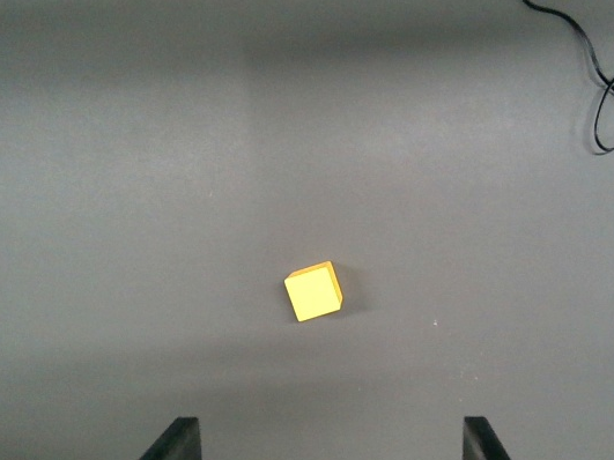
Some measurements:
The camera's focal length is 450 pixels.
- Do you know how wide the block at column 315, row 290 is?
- 5.6 centimetres
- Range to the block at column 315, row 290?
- Roughly 49.5 centimetres.
